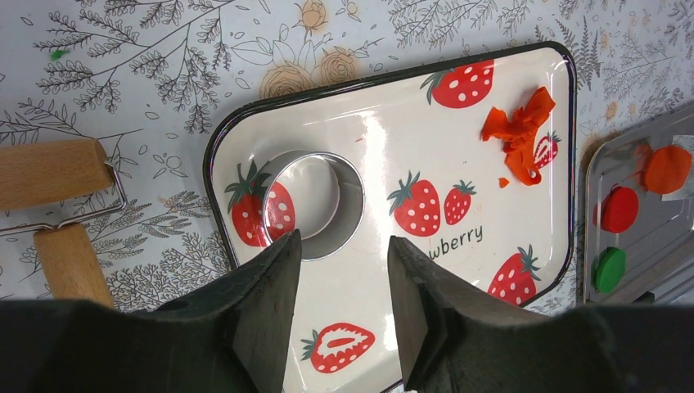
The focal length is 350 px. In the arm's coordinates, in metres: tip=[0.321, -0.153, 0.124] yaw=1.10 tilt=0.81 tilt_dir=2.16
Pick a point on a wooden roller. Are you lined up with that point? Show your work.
Wooden roller: at (54, 171)
Where the gripper would land if it went straight down: (274, 200)
Error right in the image ≈ -0.113 m
Error up in the image ≈ 0.028 m
Image right, in the arm's axes = (cos(yaw), sin(yaw)) = (cos(1.10), sin(1.10)) = (0.454, 0.891)
Image up, in the arm's axes = (-sin(yaw), cos(yaw)) = (-0.891, 0.454)
Move = error right · image right + error up · image up = -0.113 · (0.454, 0.891) + 0.028 · (-0.891, 0.454) = (-0.076, -0.088) m
Goal = tip + move = (0.321, -0.153) + (-0.076, -0.088) = (0.245, -0.241) m
Distance to move = √((-0.076)² + (-0.088)²) = 0.116 m
Lined up (within 0.02 m)? 0.116 ≥ 0.02, so no
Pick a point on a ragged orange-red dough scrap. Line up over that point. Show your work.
Ragged orange-red dough scrap: at (516, 131)
Where the gripper would land if it went straight down: (274, 200)
Error right in the image ≈ 0.223 m
Error up in the image ≈ 0.049 m
Image right, in the arm's axes = (cos(yaw), sin(yaw)) = (cos(1.10), sin(1.10)) = (0.454, 0.891)
Image up, in the arm's axes = (-sin(yaw), cos(yaw)) = (-0.891, 0.454)
Move = error right · image right + error up · image up = 0.223 · (0.454, 0.891) + 0.049 · (-0.891, 0.454) = (0.058, 0.221) m
Goal = tip + move = (0.321, -0.153) + (0.058, 0.221) = (0.379, 0.068) m
Distance to move = √(0.058² + 0.221²) = 0.228 m
Already lined up (within 0.02 m)? 0.228 ≥ 0.02, so no
